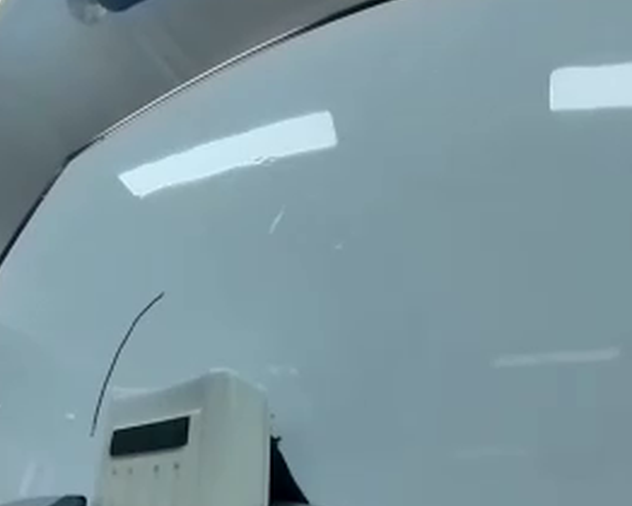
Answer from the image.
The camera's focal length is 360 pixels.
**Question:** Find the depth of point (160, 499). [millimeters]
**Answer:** ~71 mm

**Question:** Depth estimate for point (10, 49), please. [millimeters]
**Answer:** ~1370 mm

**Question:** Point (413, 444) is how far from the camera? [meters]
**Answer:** ~0.107 m

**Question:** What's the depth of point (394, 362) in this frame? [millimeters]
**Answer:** ~127 mm

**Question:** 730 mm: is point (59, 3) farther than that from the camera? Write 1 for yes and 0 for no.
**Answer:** 1

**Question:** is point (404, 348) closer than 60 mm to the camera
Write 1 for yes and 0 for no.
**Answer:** 0

